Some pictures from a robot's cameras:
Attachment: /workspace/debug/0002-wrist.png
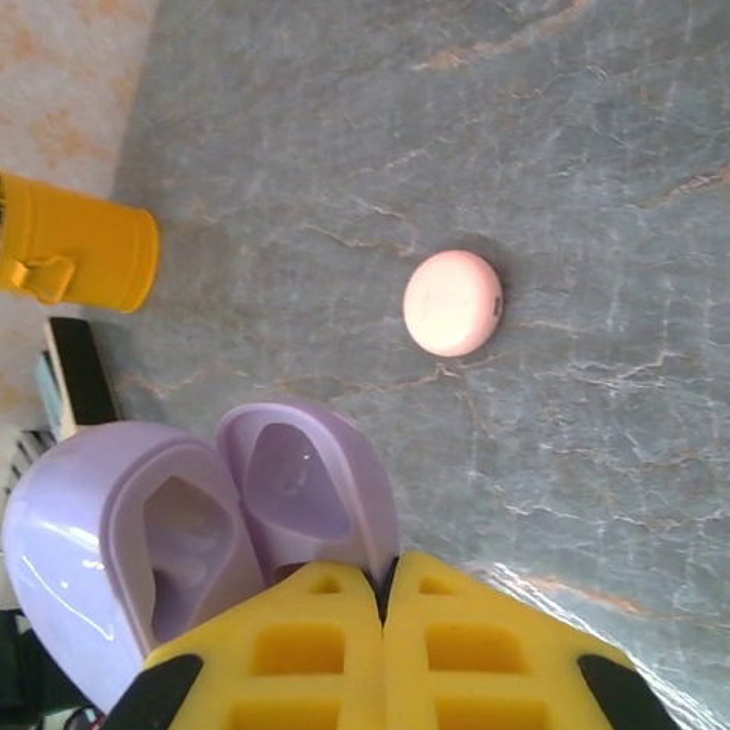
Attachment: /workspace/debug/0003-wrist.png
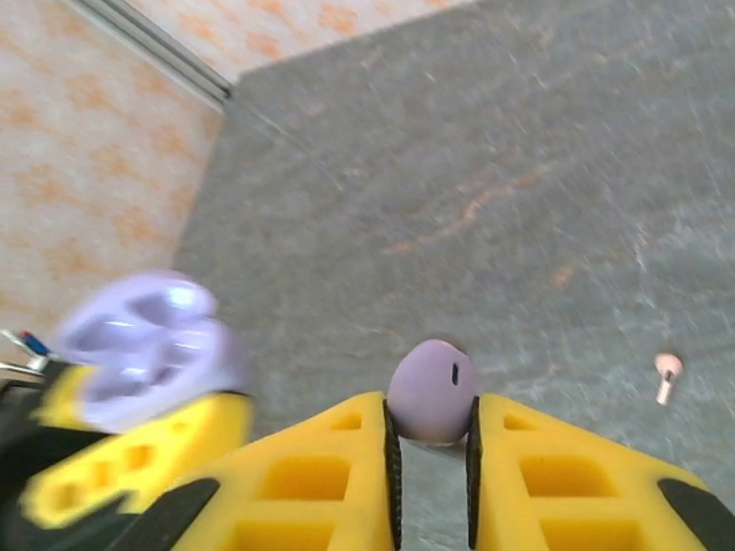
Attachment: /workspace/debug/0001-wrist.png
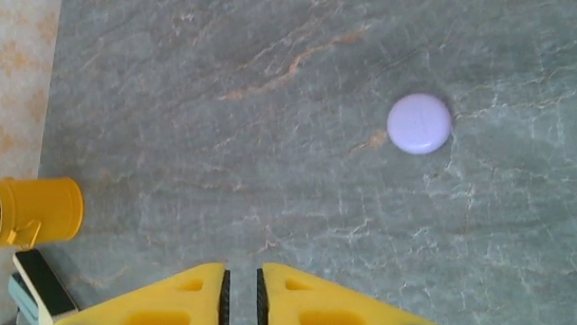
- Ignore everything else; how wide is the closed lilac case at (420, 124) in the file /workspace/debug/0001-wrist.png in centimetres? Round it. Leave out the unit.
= 5
